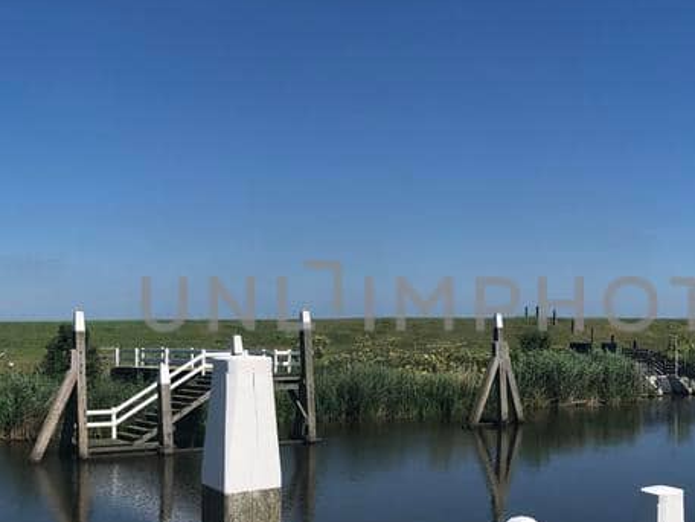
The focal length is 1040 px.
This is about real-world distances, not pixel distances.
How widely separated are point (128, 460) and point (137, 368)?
7.83 metres

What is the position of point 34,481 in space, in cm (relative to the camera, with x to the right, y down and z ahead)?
(-557, 408, 1990)

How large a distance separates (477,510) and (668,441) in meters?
9.49

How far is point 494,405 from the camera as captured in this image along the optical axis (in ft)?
93.7

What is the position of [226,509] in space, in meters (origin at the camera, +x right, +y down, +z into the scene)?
(-0.54, 1.17, 4.96)

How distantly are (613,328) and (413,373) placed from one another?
32.1 m

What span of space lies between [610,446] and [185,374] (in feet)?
34.0

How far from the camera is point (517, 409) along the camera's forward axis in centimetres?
2757

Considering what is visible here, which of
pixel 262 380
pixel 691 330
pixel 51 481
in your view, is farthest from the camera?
pixel 691 330

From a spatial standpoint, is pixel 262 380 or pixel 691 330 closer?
pixel 262 380

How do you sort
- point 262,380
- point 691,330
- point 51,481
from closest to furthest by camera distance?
point 262,380, point 51,481, point 691,330

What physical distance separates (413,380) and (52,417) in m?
10.3

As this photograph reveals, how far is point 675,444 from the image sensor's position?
24.0 metres

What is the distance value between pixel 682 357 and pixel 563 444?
18.0 meters

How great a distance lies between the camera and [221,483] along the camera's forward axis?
5012mm

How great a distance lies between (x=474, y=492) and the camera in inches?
728

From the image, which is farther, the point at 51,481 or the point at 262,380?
the point at 51,481

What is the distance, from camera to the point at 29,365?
125 ft

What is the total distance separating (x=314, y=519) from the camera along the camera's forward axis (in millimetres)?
16533

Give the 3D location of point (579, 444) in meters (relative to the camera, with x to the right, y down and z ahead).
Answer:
(5.65, 4.43, 24.31)

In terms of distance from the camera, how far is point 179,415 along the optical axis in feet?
80.6

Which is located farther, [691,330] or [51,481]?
[691,330]

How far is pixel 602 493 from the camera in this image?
1800 cm
